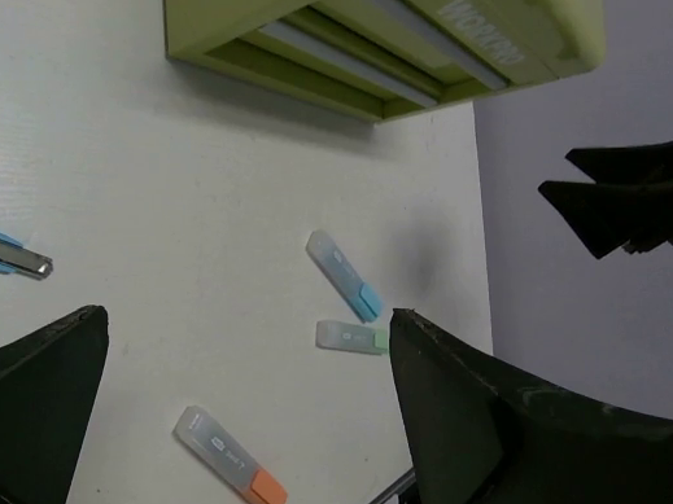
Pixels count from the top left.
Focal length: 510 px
Ignoring sideways offset, the orange-red tube at (231, 460) is ahead of the fingertips along the gripper's axis by 3 cm.
From the hand's current position, the orange-red tube at (231, 460) is to the left.
